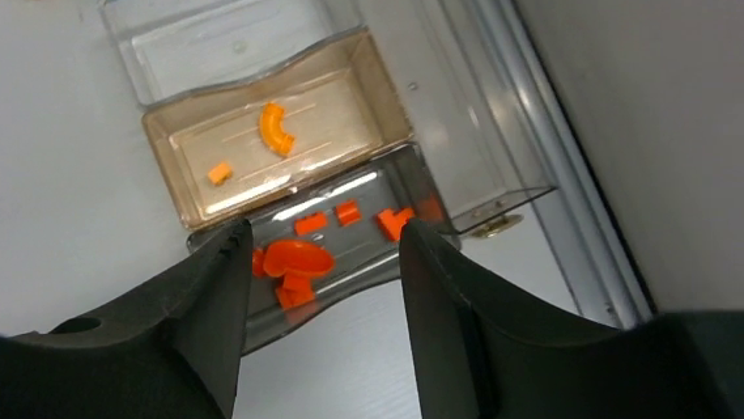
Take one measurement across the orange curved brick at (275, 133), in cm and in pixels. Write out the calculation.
Actual size ≈ 4.0 cm
Opposite edges: (266, 104), (283, 155)
Size in pixels = √((283 − 266)² + (155 − 104)²) = 54 px
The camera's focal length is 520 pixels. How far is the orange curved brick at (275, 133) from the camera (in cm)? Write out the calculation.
Distance from the camera = focal length × actual size ÷ size in pixels = 520 × 4.0 ÷ 54 = 38.5 cm
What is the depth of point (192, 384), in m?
0.08
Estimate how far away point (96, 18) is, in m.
0.39
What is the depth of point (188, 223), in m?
0.31
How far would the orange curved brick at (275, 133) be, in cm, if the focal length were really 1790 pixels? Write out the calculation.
Distance from the camera = focal length × actual size ÷ size in pixels = 1790 × 4.0 ÷ 54 = 132.6 cm
